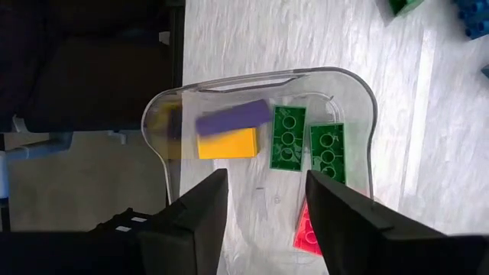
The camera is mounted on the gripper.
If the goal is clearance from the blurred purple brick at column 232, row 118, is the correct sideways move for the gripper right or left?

Right.

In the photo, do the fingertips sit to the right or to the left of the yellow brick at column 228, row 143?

Right.

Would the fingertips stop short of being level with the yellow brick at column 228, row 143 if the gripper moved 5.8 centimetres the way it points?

Yes.

